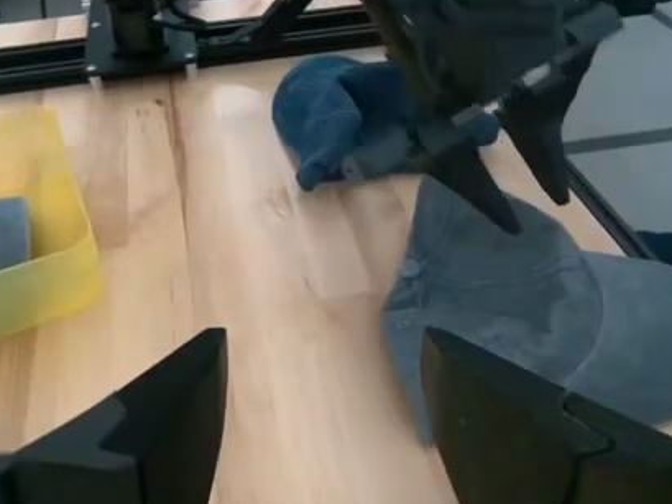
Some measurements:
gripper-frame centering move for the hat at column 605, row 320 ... Right: 18.7 centimetres; down: 8.6 centimetres
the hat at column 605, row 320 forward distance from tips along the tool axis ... 19.3 centimetres
